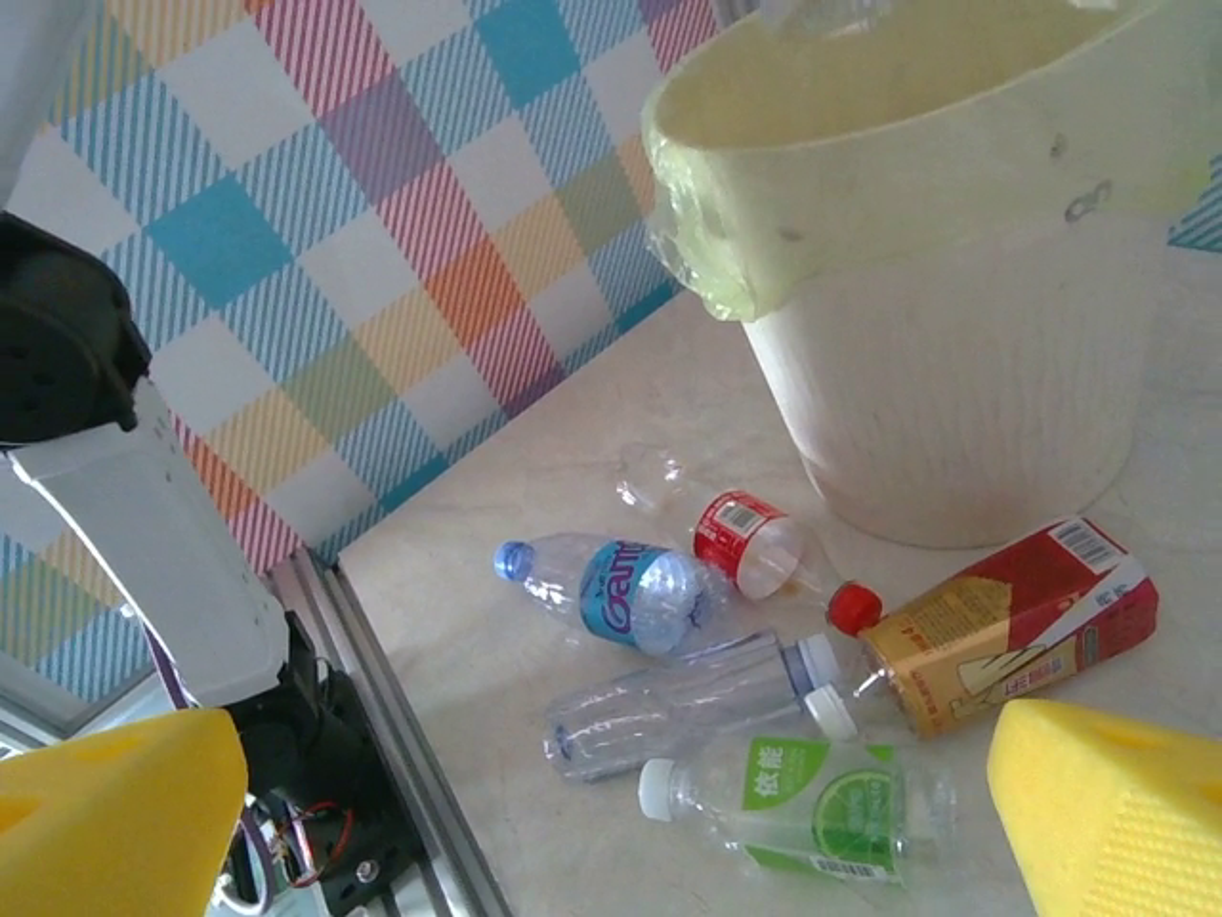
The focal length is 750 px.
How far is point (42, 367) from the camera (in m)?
0.31
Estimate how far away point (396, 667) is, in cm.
62.6
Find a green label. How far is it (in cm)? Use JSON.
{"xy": [825, 797], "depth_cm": 36.3}
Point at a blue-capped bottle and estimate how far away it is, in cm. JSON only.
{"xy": [642, 597], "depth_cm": 48.4}
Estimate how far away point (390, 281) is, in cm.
74.9
